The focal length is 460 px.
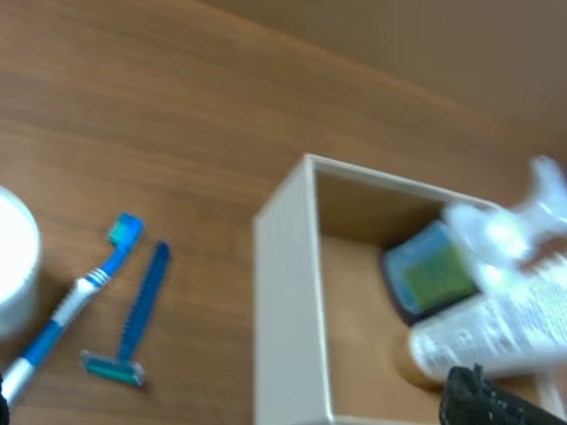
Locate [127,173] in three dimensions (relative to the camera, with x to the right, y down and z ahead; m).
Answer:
(-0.137, -0.034, 0.386)

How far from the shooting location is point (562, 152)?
0.718 m

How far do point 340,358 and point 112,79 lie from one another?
0.334 metres

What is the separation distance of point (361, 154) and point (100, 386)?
36.4 cm

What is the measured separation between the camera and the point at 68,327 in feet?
1.000

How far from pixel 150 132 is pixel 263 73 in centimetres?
16.9

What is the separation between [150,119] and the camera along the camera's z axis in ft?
1.397

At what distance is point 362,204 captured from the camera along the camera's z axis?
40.1cm

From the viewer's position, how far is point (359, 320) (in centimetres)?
41.7

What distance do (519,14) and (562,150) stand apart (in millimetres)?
245

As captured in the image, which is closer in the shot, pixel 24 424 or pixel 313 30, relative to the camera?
pixel 24 424

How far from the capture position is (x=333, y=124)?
534 millimetres

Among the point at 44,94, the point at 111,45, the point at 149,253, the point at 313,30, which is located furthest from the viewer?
the point at 313,30

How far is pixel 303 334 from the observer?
0.291 meters

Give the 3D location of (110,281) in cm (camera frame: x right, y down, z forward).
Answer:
(-13.3, 5.3, 33.4)

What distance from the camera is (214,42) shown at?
0.517 metres

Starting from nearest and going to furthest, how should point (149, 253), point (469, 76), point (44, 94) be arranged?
point (149, 253) → point (44, 94) → point (469, 76)

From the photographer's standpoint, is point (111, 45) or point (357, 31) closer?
point (111, 45)

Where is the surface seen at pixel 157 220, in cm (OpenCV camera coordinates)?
(-10.7, 0.7, 37.7)

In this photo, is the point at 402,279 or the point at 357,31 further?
the point at 357,31

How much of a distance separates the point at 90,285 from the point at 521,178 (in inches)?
22.05

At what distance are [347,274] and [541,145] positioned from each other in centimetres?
43.4

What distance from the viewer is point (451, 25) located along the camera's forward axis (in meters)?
0.579
